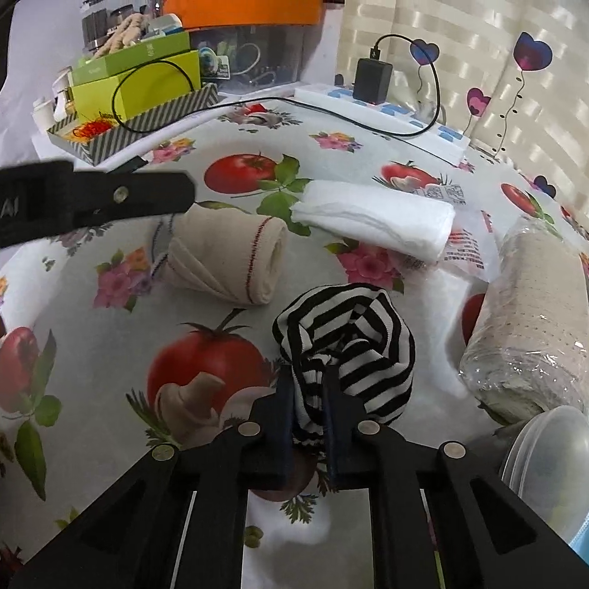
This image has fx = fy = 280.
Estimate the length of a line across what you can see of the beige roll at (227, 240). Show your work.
Physical size ≈ 4.6 cm
Endpoints: (215, 297), (235, 209)
Apparent size = √((235 - 215)² + (297 - 209)²) = 90 px
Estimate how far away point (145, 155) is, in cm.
24.6
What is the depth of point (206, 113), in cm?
31.0
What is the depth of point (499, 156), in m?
0.329
